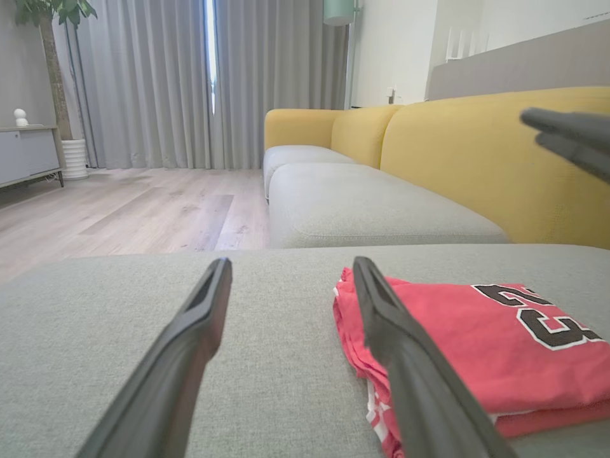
| camera-to-surface at (359, 42) distance (meters) | 3.06 |
| spatial distance the surface at (279, 71) to the surface at (306, 24) (meters) | 0.54 |
| lens-to-surface at (232, 98) distance (meters) | 3.44 |
| the surface at (279, 71) distance from viewpoint (meters) | 3.41 |
